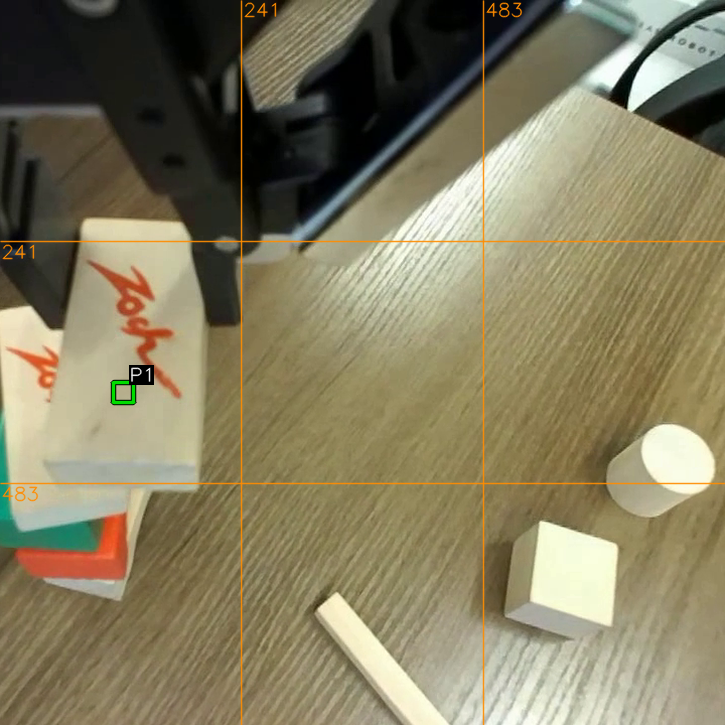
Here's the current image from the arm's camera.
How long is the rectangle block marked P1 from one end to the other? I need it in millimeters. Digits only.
61
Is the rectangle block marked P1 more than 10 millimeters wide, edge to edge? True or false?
True
